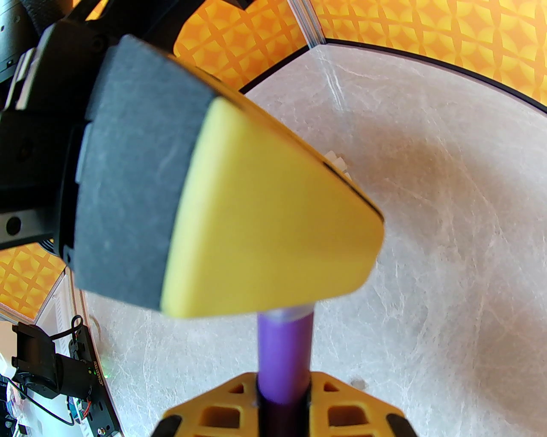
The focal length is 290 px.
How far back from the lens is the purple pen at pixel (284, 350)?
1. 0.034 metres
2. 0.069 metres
2.
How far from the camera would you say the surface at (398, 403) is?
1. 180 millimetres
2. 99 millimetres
1.
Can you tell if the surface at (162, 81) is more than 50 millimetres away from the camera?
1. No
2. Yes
1.
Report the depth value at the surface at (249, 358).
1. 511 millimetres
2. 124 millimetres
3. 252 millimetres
3.
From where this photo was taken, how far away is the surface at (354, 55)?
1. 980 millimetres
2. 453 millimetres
2.
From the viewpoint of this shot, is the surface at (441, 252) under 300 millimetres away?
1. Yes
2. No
1.
